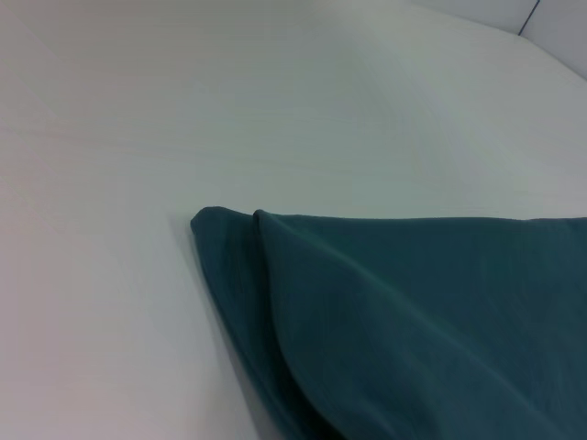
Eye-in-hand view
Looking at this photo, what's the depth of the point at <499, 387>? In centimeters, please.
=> around 29.5 centimeters
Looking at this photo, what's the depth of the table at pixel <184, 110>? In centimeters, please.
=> around 41.7 centimeters
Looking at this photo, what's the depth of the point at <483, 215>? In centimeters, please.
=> around 45.0 centimeters
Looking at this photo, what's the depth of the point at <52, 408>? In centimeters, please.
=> around 20.7 centimeters
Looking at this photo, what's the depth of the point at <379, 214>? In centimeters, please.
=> around 39.5 centimeters
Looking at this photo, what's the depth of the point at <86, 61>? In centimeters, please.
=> around 42.3 centimeters
